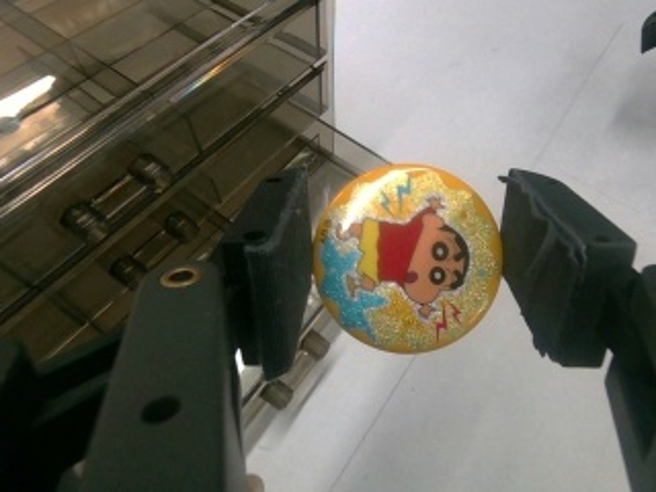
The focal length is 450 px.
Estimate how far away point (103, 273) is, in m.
0.159
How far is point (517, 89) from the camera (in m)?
0.315
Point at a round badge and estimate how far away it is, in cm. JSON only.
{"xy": [408, 238], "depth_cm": 9.3}
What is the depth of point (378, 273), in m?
0.092
